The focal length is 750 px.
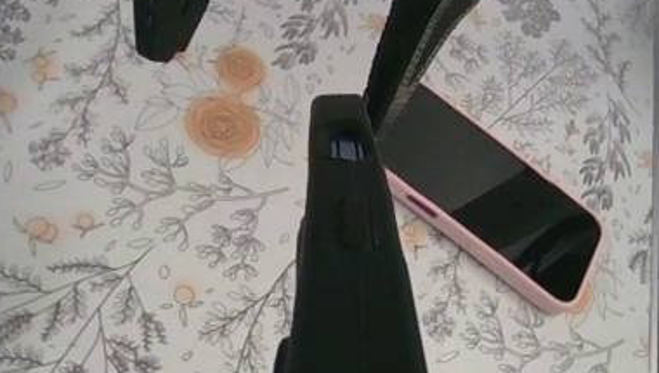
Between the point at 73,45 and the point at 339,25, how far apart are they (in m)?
0.157

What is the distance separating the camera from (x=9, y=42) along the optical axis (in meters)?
0.367

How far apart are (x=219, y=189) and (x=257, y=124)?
0.047m

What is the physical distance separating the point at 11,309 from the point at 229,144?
13.2 cm

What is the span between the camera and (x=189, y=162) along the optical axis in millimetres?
369

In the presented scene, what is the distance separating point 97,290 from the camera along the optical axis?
32.0cm

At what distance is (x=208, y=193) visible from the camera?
36.4 cm

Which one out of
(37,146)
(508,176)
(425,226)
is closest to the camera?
(37,146)

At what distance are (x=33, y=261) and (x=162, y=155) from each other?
0.080 metres

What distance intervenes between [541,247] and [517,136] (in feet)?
0.273

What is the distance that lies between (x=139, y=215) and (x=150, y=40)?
0.570 ft

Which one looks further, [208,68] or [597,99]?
[597,99]

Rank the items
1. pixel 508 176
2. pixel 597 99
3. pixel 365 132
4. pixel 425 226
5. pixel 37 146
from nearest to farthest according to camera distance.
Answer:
pixel 365 132 → pixel 37 146 → pixel 425 226 → pixel 508 176 → pixel 597 99

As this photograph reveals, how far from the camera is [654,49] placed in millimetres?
563

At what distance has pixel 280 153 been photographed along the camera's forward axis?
1.282ft

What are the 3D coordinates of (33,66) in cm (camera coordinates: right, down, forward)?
(-14.3, -5.8, 36.4)

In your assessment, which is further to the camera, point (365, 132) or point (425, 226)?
point (425, 226)

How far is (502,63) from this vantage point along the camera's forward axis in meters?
0.491

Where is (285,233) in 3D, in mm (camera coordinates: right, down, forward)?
(-22, 23, 369)

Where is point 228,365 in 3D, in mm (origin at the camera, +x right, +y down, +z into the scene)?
(-44, 77, 324)

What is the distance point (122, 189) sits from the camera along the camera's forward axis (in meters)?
0.349

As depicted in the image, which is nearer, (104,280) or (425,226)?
(104,280)

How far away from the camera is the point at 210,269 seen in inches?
13.55
